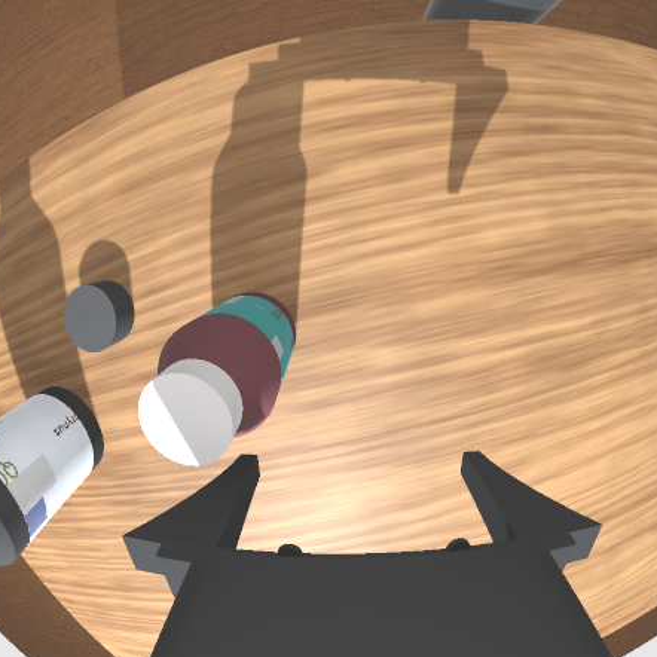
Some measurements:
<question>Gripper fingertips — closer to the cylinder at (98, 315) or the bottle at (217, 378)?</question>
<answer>The bottle</answer>
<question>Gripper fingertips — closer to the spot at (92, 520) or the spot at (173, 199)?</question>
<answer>The spot at (173, 199)</answer>
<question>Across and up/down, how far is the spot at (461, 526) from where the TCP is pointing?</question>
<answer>8.3 centimeters to the right, 11.9 centimeters down</answer>
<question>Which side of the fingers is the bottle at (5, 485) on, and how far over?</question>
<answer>17.5 centimeters to the left</answer>
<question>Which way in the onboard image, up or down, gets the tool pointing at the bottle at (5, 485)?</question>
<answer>Down</answer>
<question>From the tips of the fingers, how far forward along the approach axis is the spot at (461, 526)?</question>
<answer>9.7 centimeters</answer>
